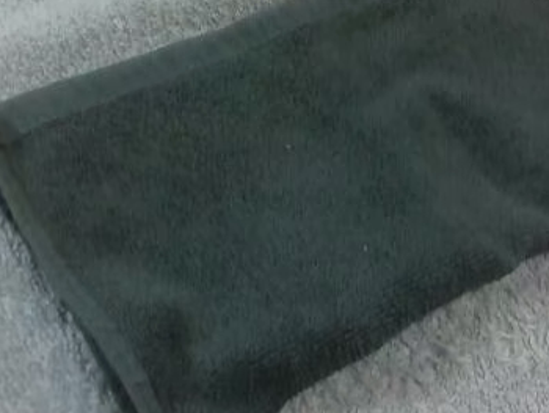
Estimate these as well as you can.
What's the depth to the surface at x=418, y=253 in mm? 343
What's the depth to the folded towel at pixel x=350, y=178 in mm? 349
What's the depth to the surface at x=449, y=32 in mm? 384
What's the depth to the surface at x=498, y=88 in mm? 379
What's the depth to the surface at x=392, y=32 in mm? 378
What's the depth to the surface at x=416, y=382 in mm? 325
